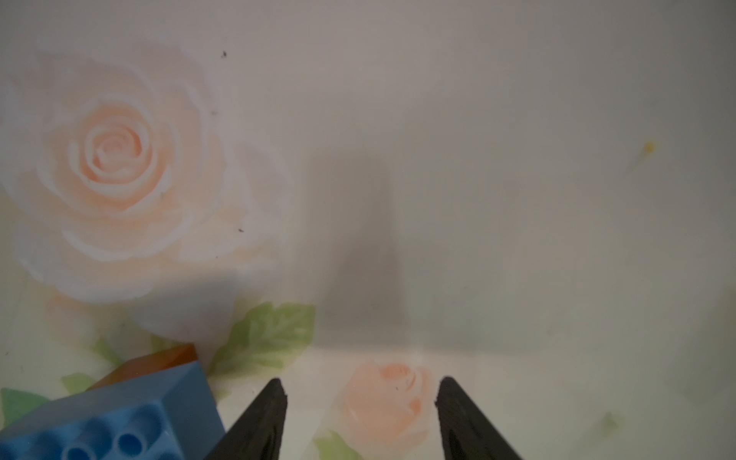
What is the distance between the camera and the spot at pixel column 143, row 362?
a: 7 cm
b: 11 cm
b
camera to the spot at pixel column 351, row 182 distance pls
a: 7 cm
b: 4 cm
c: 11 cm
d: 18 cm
c
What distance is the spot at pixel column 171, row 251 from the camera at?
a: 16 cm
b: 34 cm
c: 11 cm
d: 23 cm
c
